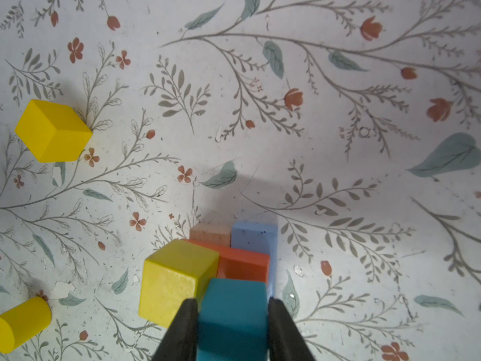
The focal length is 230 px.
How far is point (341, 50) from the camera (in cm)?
13.4
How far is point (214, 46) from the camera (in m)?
0.152
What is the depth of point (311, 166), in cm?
14.4
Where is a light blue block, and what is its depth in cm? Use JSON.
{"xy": [232, 321], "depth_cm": 8.9}
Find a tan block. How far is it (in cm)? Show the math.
Location: (214, 234)
Opposite edges: (190, 230), (230, 236)
Size in pixels = √((230 - 190)² + (236 - 230)²) = 40 px
True size ≈ 2.8 cm
Distance from the camera = focal length × true size / size in pixels = 230 × 2.8 / 40 = 16.1 cm
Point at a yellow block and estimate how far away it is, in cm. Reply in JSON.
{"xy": [180, 269], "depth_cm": 10.7}
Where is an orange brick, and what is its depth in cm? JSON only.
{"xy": [243, 265], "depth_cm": 12.9}
